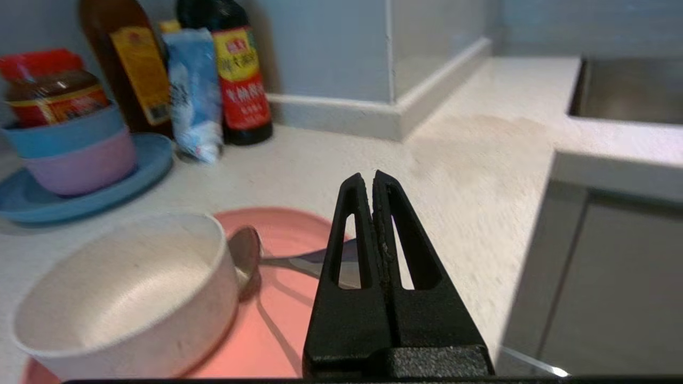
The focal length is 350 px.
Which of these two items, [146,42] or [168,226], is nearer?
[168,226]

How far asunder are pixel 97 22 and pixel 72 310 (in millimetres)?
408

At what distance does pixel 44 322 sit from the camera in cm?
20.2

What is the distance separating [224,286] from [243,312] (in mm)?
38

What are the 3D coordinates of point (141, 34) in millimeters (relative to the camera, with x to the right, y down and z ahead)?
(-283, -229, 485)

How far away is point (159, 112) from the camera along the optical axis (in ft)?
1.729

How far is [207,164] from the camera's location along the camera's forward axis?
0.465 m

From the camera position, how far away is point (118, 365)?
0.558 ft

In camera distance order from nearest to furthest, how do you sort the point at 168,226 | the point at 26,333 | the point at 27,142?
the point at 26,333 < the point at 168,226 < the point at 27,142

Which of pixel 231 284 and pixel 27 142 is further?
pixel 27 142

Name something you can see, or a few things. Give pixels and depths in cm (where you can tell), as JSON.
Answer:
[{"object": "cream bowl", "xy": [123, 294]}, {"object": "spoon", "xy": [256, 259], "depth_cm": 26.8}]

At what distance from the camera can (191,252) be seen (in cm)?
26.4

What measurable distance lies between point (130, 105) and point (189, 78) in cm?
14.3

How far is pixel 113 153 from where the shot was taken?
412mm

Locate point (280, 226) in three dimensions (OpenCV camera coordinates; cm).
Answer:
(-5.2, 2.6, 29.8)

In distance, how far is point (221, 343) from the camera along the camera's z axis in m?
0.220

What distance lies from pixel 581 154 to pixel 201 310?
0.405 m

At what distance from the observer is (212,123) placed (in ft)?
1.498
